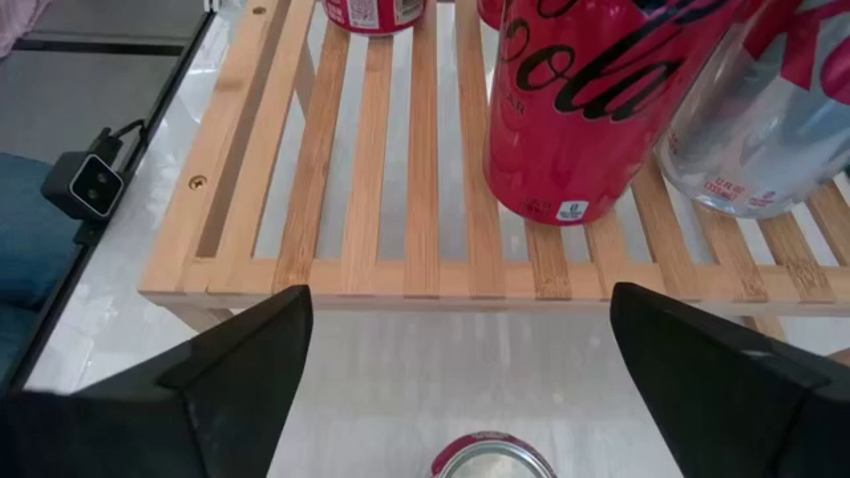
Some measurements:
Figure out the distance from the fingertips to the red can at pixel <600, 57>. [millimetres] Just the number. 77
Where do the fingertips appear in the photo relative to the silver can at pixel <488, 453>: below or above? above
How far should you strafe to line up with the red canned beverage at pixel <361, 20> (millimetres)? left by 46
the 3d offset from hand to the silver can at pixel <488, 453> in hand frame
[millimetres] right by 18, down by 99, forward by 47
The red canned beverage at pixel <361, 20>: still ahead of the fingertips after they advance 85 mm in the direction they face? yes
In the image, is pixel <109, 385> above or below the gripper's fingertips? below
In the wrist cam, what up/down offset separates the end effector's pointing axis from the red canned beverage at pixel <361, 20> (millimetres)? up by 86
